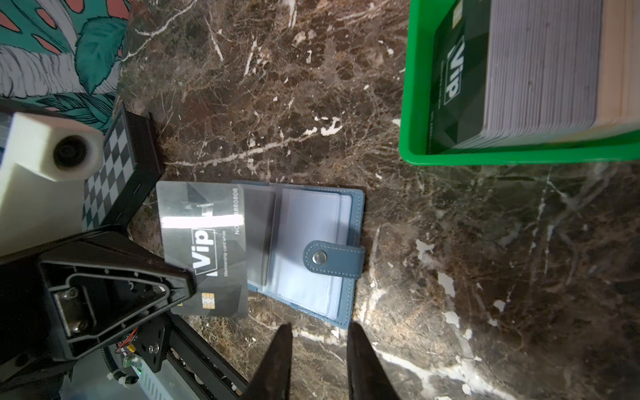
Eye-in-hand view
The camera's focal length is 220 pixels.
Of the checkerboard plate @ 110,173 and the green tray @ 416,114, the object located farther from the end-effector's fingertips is the checkerboard plate.
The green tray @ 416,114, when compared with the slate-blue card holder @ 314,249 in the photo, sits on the right.
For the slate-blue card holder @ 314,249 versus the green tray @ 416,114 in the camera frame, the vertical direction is down.
